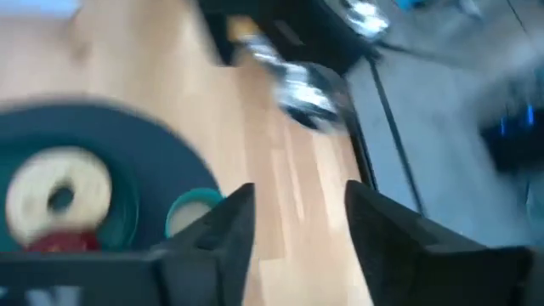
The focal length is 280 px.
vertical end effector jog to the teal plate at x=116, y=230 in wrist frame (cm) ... 16 down
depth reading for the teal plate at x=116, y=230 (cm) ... 34
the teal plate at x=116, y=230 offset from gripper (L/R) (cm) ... 20 to the left
